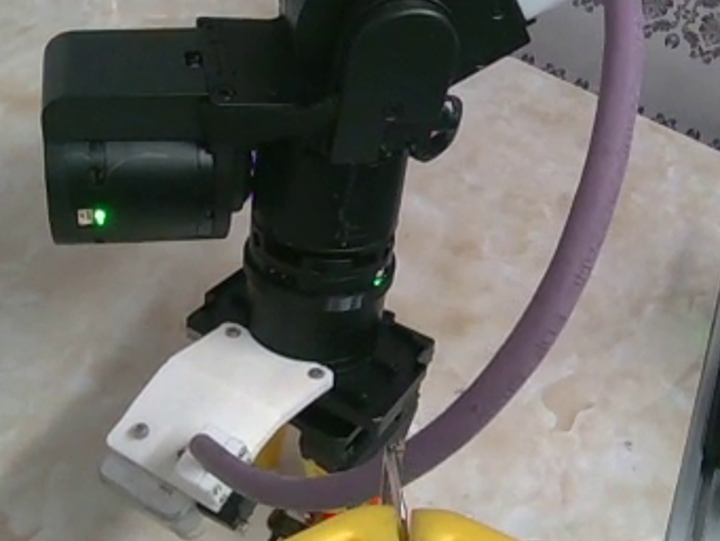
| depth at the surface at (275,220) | 11.3 inches. |
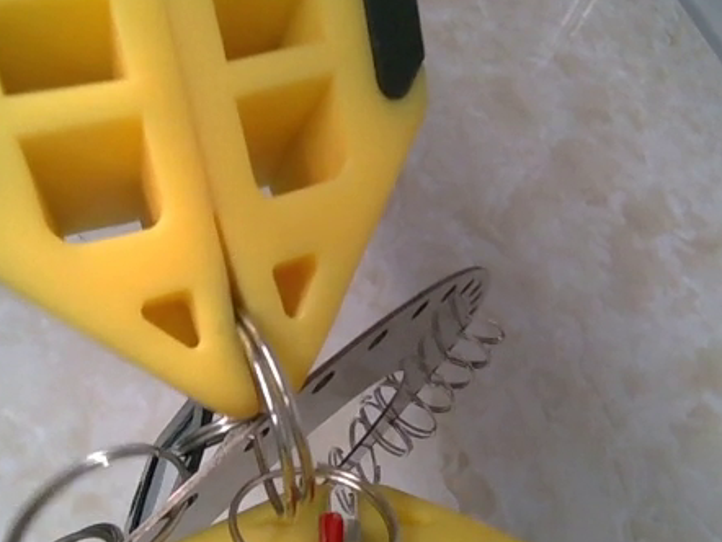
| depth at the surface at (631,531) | 15.6 inches. |
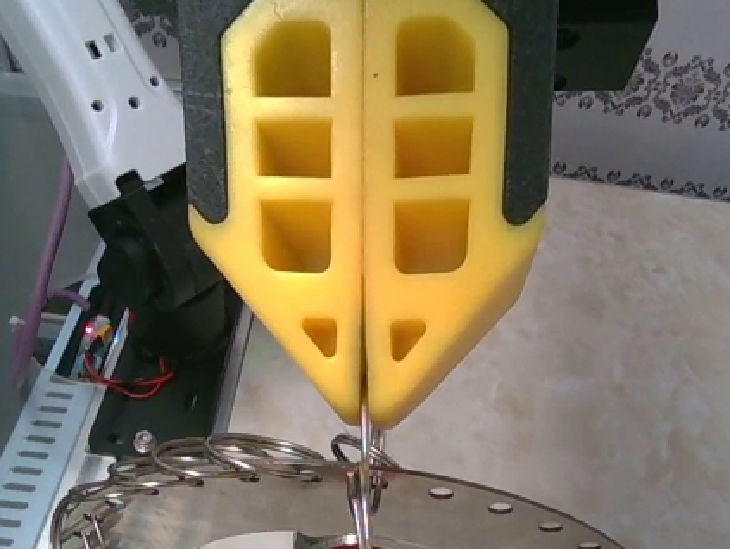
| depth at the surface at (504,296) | 3.9 inches. |
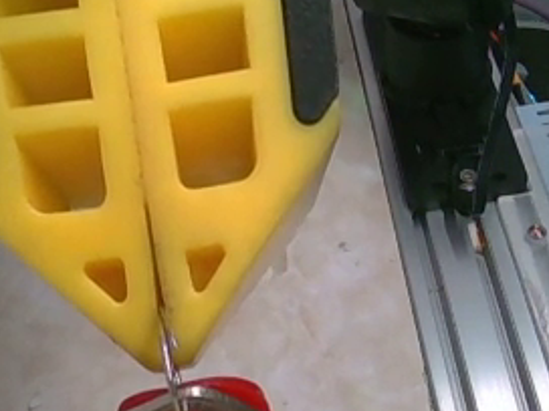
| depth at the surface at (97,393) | 17.0 inches. |
